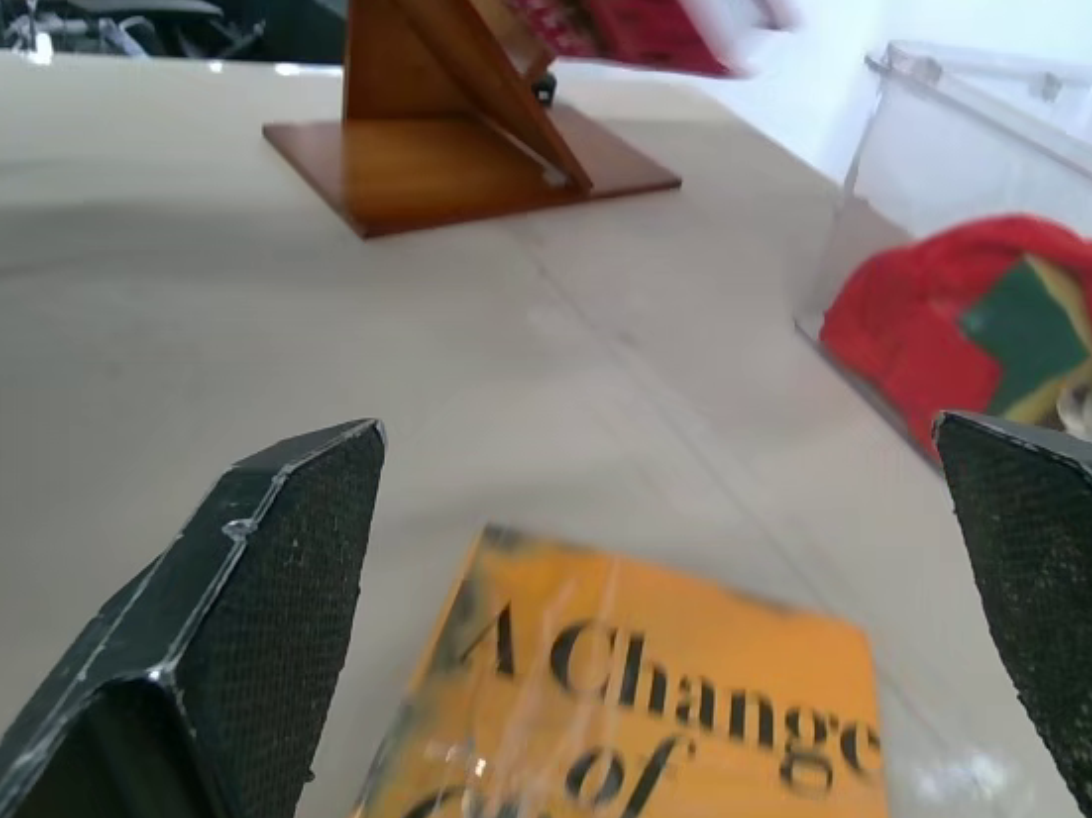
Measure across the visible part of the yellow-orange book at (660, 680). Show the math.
Actual size: about 16.4 cm
Edge pixels: (413, 680), (873, 680)
Apparent size = 873 - 413 = 460 px
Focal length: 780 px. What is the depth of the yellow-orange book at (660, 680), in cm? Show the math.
Depth = focal length * actual size / apparent size = 780 * 16.4 / 460 = 27.8 cm
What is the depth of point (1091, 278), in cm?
35.9
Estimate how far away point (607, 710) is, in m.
0.254
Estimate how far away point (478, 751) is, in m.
0.236
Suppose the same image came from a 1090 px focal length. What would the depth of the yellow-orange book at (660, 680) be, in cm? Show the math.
Depth = focal length * actual size / apparent size = 1090 * 16.4 / 460 = 38.9 cm
